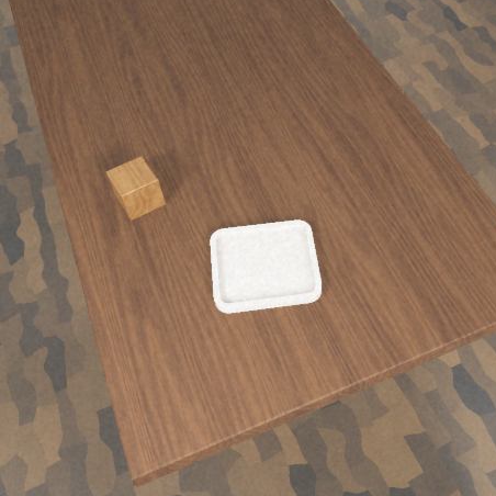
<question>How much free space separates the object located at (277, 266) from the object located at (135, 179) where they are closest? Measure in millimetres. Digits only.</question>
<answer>86</answer>
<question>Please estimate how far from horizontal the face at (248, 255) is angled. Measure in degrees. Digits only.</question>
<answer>0</answer>
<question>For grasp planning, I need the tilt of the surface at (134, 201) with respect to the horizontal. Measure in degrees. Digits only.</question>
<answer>90</answer>
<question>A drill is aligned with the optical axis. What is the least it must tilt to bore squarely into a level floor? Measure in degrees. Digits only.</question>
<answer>35</answer>
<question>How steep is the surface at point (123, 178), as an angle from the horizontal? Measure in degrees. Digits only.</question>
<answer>0</answer>
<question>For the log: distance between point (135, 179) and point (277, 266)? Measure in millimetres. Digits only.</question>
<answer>203</answer>
